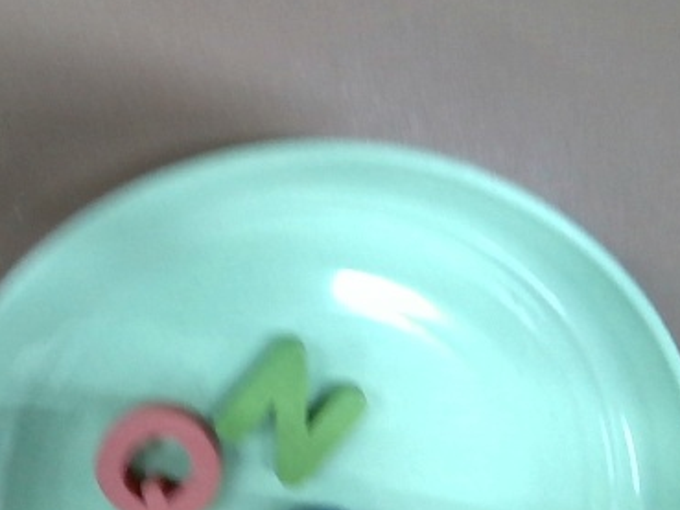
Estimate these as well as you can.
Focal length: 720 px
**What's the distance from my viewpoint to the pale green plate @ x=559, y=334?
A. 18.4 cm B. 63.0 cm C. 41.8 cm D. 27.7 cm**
A

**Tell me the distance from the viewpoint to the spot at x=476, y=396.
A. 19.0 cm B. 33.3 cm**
A

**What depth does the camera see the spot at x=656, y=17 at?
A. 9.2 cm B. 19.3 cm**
B

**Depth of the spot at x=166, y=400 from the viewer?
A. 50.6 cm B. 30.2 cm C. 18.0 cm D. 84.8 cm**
C

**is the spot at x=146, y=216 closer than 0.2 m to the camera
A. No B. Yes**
B

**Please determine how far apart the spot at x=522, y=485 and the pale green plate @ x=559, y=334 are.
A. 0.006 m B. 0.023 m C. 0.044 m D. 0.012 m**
C

